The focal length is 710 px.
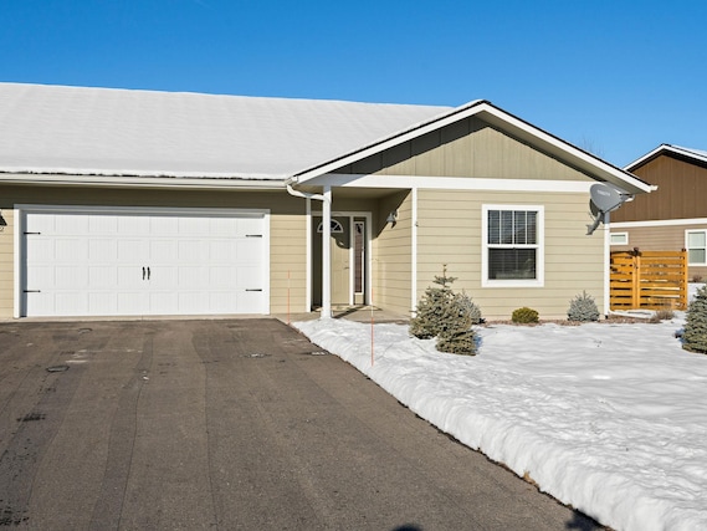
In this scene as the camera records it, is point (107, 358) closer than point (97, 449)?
No

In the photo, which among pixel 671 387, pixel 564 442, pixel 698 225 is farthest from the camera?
pixel 698 225

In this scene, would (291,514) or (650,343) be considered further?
(650,343)

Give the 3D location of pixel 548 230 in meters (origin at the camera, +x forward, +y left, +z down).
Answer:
(14.87, -4.05, -0.72)

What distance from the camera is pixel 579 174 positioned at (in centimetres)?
1510

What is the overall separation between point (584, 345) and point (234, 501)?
7.71 m

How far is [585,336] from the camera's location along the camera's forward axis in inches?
464

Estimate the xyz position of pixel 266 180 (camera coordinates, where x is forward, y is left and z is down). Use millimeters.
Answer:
(14236, 1746, -1695)

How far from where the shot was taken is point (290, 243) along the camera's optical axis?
1535 centimetres

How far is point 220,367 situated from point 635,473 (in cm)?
573

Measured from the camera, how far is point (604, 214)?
15.0m

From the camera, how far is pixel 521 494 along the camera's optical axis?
4735 mm

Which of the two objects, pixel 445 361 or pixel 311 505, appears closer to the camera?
pixel 311 505

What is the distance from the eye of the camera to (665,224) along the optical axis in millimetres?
28314

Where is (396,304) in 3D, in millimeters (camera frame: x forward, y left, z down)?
(15206, -926, 822)

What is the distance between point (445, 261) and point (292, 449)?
29.9 feet

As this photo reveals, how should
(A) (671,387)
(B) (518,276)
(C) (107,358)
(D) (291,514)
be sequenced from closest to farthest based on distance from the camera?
(D) (291,514) < (A) (671,387) < (C) (107,358) < (B) (518,276)

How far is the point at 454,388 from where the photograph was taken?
7.19 meters

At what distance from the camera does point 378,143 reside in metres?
13.6

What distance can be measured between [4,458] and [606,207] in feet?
40.4

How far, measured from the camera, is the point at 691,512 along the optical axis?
3.96 metres

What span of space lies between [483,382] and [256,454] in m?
2.99

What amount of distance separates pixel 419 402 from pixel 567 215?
9.23 metres
